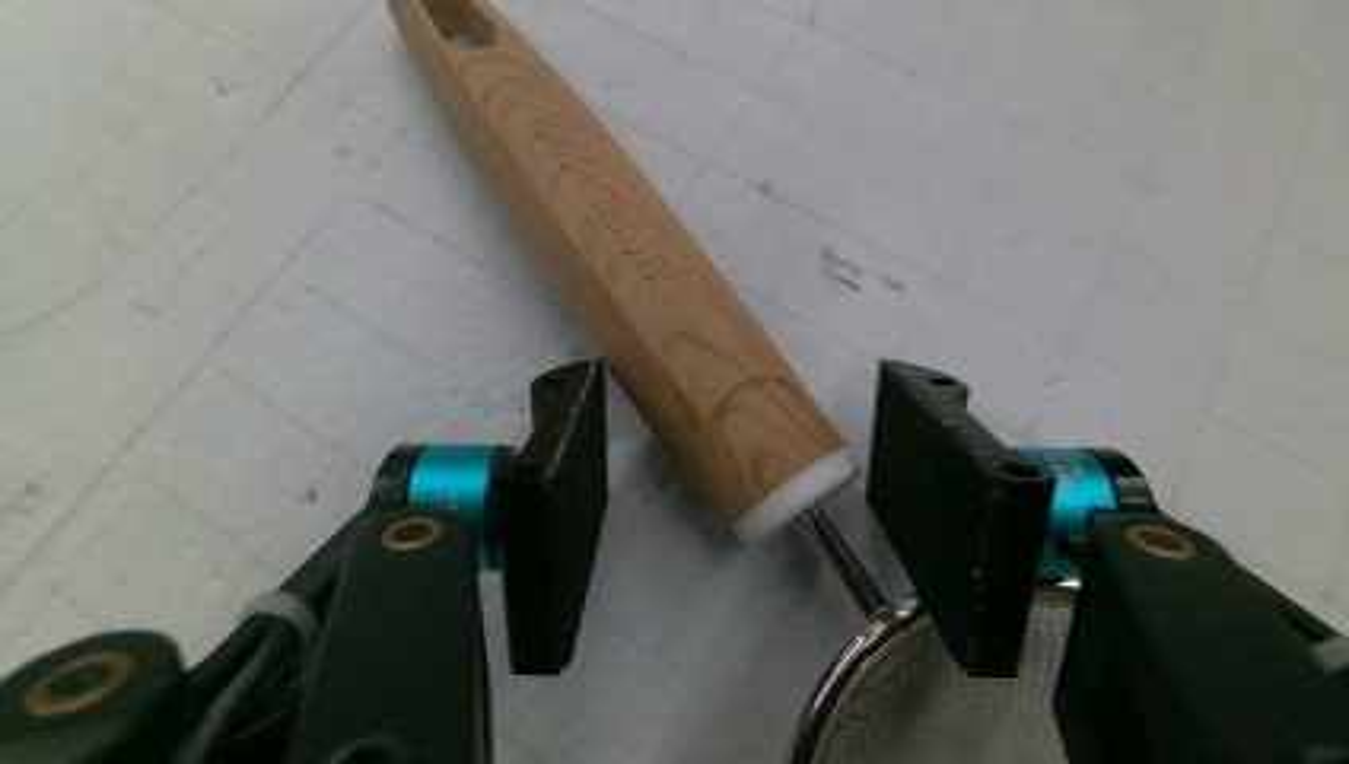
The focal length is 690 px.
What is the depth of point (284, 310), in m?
0.119
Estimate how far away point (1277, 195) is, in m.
0.127
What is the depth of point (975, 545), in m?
0.070
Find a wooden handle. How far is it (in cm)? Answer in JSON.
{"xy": [704, 374], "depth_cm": 9.4}
